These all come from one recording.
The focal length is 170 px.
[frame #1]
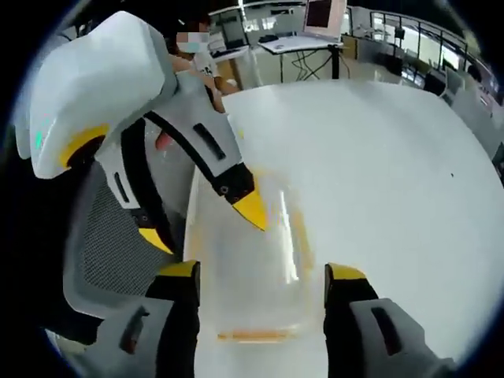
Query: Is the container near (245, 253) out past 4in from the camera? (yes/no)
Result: yes
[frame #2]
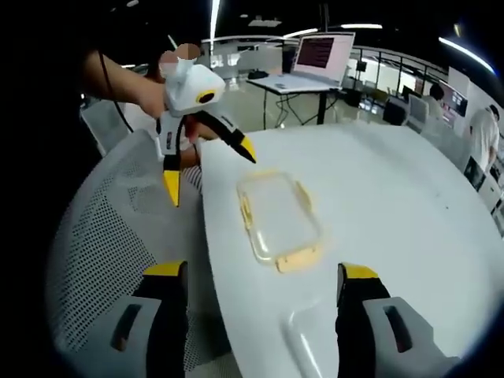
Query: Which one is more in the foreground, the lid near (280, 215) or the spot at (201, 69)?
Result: spot at (201, 69)
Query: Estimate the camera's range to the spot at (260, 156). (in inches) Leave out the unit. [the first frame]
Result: 12.2
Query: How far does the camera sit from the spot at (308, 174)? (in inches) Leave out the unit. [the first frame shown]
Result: 10.6
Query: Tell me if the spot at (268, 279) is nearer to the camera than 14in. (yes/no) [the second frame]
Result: yes
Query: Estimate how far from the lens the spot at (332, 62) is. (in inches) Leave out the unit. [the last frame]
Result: 17.5
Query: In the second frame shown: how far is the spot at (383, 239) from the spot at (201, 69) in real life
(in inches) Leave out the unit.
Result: 14.9
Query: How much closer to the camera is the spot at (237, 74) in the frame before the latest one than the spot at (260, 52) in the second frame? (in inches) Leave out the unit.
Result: 85.3
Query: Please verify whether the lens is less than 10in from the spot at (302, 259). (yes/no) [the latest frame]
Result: yes
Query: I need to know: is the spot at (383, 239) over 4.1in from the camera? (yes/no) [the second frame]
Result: yes
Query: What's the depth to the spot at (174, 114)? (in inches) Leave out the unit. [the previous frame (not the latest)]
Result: 2.9
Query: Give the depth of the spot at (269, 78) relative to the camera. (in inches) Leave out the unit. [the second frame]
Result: 22.7
